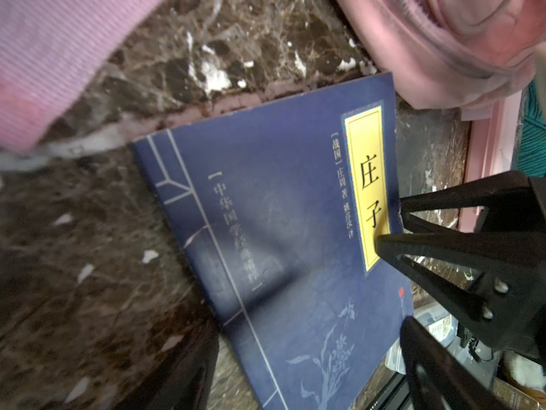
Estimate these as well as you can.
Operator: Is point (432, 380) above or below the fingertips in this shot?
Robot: Below.
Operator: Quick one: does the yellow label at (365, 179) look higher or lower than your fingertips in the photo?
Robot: Higher.
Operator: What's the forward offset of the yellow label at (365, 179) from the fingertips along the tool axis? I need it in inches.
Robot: 2.5 inches.
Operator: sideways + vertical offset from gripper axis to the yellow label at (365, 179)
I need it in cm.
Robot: 3.6 centimeters right and 3.6 centimeters up.
